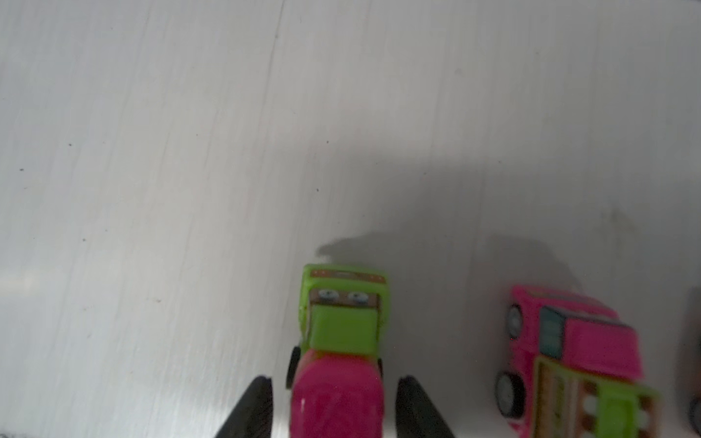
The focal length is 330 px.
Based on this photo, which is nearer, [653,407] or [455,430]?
[653,407]

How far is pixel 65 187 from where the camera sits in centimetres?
12.4

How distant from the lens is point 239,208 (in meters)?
0.124

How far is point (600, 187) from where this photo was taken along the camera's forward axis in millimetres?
125

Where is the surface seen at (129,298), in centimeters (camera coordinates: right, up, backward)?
(-8.3, -2.8, -12.0)

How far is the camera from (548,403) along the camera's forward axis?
93 mm

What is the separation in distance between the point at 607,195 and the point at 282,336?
0.421ft

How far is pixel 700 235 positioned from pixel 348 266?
12.7 centimetres

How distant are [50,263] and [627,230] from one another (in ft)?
0.706

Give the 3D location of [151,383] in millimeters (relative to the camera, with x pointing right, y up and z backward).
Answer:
(-72, -56, -118)

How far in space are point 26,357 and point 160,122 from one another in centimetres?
9.6

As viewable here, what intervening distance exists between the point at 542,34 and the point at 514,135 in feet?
0.133

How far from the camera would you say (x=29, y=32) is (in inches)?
5.09

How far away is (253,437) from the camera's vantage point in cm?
7.5

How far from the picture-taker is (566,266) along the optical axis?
12.2cm

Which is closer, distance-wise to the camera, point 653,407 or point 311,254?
point 653,407

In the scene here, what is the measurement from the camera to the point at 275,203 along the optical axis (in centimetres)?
12.4

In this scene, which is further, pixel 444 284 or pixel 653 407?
pixel 444 284

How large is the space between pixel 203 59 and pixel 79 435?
0.457 ft

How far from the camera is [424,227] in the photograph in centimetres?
12.3

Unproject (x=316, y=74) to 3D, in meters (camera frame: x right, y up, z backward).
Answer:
(-0.014, 0.054, -0.129)
